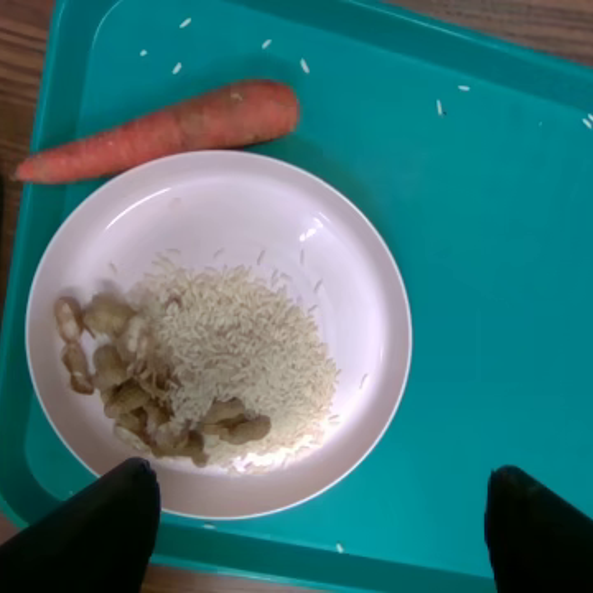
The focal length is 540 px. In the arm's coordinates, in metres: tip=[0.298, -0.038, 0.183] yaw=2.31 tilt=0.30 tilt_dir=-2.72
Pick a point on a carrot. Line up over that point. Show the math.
Carrot: pixel (241, 116)
Where the gripper would land: (288, 304)
Gap right in the picture: about -0.020 m
Gap up in the picture: about 0.088 m
Picture right, in the arm's axes = (cos(yaw), sin(yaw)) = (cos(2.31), sin(2.31)) = (-0.674, 0.739)
Picture up, in the arm's axes = (-sin(yaw), cos(yaw)) = (-0.739, -0.674)
Move = gap right * picture right + gap up * picture up = -0.020 * (-0.674, 0.739) + 0.088 * (-0.739, -0.674) = (-0.052, -0.074) m
New position = tip + move = (0.298, -0.038) + (-0.052, -0.074) = (0.246, -0.112) m
Length of the move = sqrt((-0.052)^2 + (-0.074)^2) = 0.090 m
Lined up before moving (within 0.02 m)? 0.090 >= 0.02, so no
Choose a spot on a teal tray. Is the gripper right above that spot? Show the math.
Teal tray: pixel (577, 233)
Where the gripper would land: (288, 304)
Gap right in the picture: about 0.156 m
Gap up in the picture: about 0.036 m
Picture right, in the arm's axes = (cos(yaw), sin(yaw)) = (cos(2.31), sin(2.31)) = (-0.674, 0.739)
Picture up, in the arm's axes = (-sin(yaw), cos(yaw)) = (-0.739, -0.674)
Move = gap right * picture right + gap up * picture up = 0.156 * (-0.674, 0.739) + 0.036 * (-0.739, -0.674) = (-0.132, 0.091) m
New position = tip + move = (0.298, -0.038) + (-0.132, 0.091) = (0.166, 0.053) m
Length of the move = sqrt((-0.132)^2 + 0.091^2) = 0.160 m
Lined up (within 0.02 m)? 0.160 >= 0.02, so no
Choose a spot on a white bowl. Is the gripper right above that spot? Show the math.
White bowl: pixel (196, 205)
Where the gripper would land: (288, 304)
Gap right in the picture: about -0.043 m
Gap up in the picture: about 0.049 m
Picture right, in the arm's axes = (cos(yaw), sin(yaw)) = (cos(2.31), sin(2.31)) = (-0.674, 0.739)
Picture up, in the arm's axes = (-sin(yaw), cos(yaw)) = (-0.739, -0.674)
Move = gap right * picture right + gap up * picture up = -0.043 * (-0.674, 0.739) + 0.049 * (-0.739, -0.674) = (-0.007, -0.065) m
New position = tip + move = (0.298, -0.038) + (-0.007, -0.065) = (0.291, -0.103) m
Length of the move = sqrt((-0.007)^2 + (-0.065)^2) = 0.065 m
Lined up (within 0.02 m)? 0.065 >= 0.02, so no
